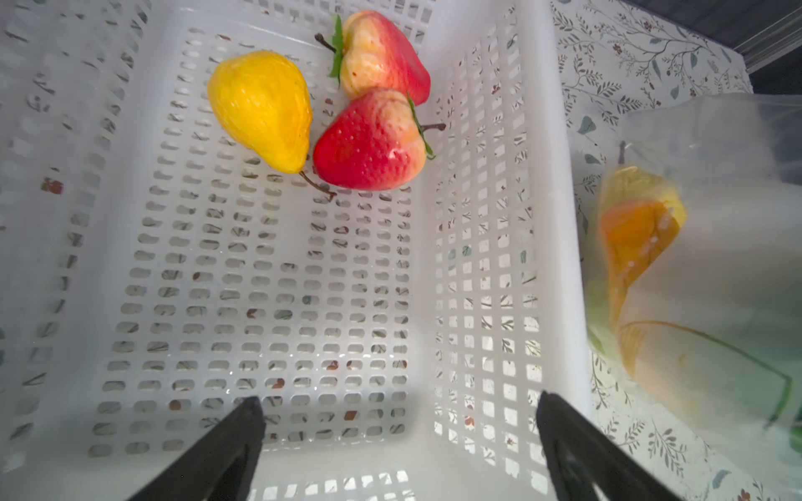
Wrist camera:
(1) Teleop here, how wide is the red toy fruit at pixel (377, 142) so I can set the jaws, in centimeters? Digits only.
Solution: 6.2
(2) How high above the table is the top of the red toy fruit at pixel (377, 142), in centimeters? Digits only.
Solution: 5.9
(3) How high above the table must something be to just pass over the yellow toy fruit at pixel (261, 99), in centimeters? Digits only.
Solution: 5.9
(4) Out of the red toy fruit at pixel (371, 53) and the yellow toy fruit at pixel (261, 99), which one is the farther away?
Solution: red toy fruit
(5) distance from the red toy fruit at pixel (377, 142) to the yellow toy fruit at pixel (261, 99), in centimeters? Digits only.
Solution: 6.6
